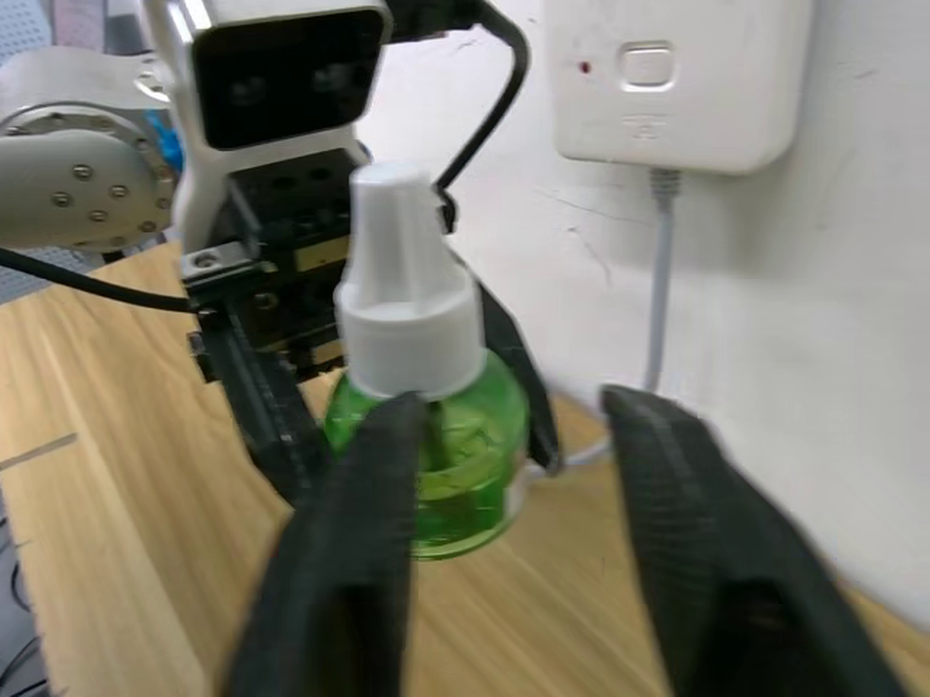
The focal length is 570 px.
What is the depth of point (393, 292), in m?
0.100
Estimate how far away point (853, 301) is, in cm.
21.7
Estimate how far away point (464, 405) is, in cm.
11.3
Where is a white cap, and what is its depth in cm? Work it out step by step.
Position in the image: (409, 304)
Edges: (336, 291), (469, 272)
Size in the image = sqrt((469 - 336)^2 + (291 - 272)^2) = 134 px
Real size: about 2.5 cm
Distance = focal length * real size / size in the image = 570 * 2.5 / 134 = 10.6 cm
